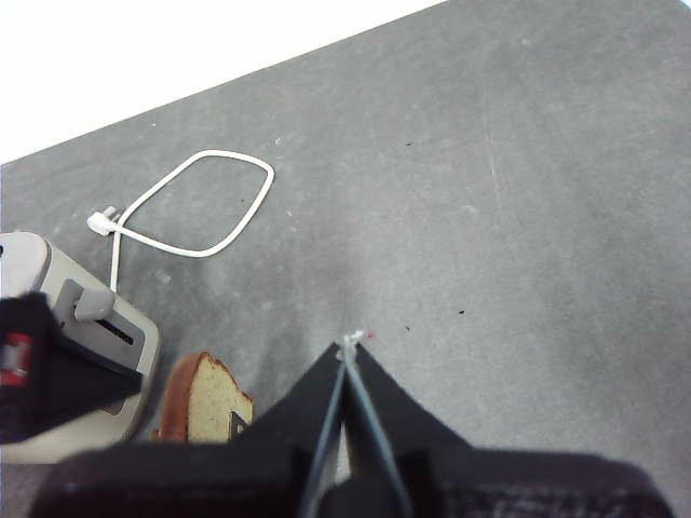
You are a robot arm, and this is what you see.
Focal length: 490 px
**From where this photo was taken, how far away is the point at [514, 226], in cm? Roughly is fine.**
49

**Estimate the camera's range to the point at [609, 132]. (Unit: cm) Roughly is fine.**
52

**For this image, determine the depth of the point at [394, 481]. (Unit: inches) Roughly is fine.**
3

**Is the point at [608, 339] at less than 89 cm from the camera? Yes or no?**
Yes.

